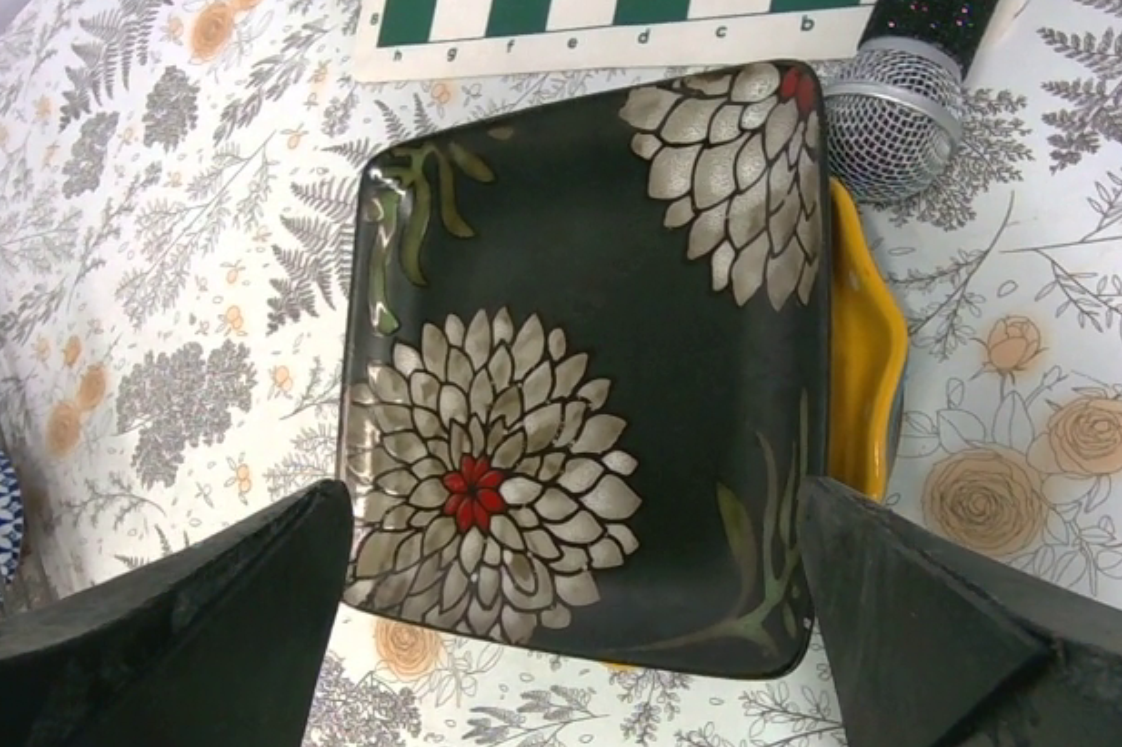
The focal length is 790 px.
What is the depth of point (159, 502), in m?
0.48
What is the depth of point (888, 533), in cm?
11.0
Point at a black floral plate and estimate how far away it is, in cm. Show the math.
Position in the image: (581, 357)
Edge pixels: (573, 656), (599, 95)
Apparent size = √((599 − 573)² + (656 − 95)²) = 562 px
True size ≈ 19.3 cm
Depth = focal length × true size / apparent size = 790 × 19.3 / 562 = 27.1 cm
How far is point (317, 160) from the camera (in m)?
0.45
